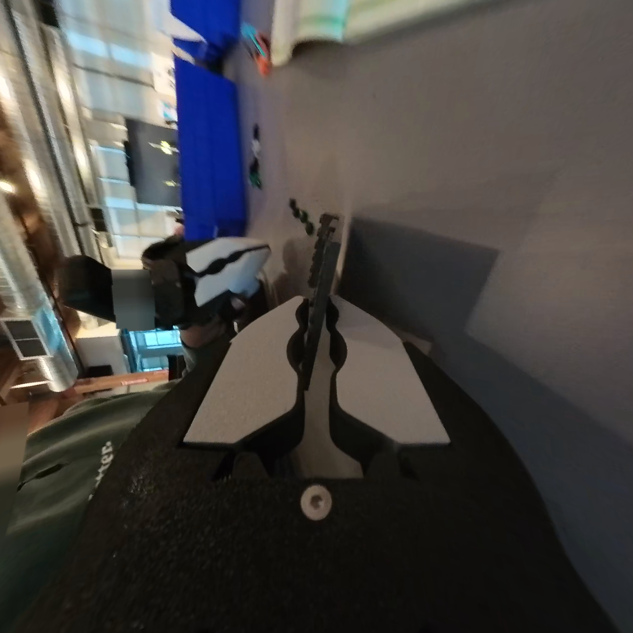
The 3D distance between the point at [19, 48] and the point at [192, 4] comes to 584.1 centimetres.
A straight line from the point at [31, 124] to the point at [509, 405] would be 614.2 centimetres long.
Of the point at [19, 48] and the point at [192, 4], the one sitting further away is the point at [19, 48].
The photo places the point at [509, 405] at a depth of 9.1 centimetres.
